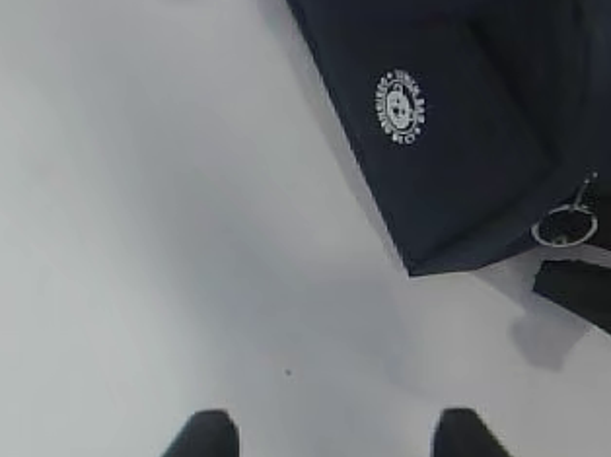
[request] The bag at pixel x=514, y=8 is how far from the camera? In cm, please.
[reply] 36.9 centimetres
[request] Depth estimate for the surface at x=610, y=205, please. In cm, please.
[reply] 42.4 centimetres
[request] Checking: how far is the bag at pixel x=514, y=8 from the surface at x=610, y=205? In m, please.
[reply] 0.107 metres
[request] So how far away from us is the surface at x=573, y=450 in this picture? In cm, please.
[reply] 47.1 centimetres
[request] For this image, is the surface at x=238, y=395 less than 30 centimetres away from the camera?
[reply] no
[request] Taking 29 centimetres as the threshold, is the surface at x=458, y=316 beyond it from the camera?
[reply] yes
